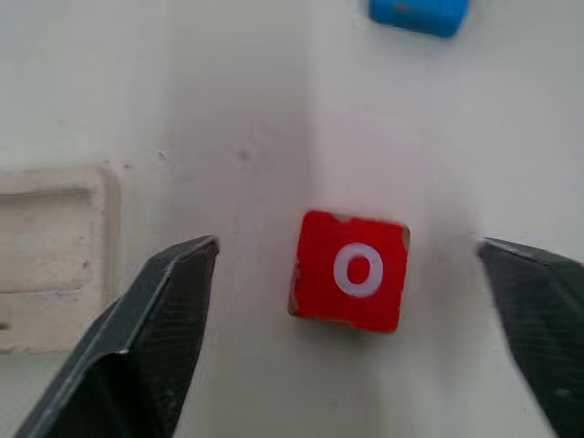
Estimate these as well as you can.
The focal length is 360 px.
- Determine the physical width of the red block at (349, 273). No need to be exact.
- about 1 inch
- What's the length of the vector from the red block at (349, 273) to the small blue block at (434, 17)? No need to be exact.
- about 3 inches
- Looking at this photo, what's the depth of the small blue block at (434, 17)? No need to be exact.
- about 5 inches
